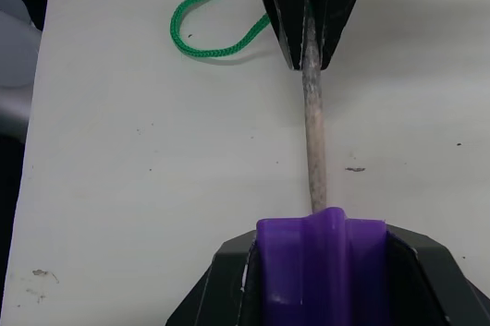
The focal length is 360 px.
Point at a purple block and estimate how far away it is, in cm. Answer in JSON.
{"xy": [325, 296], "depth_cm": 7.6}
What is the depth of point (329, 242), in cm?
7.8
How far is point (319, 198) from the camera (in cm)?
10.5
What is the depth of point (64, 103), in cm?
11.5
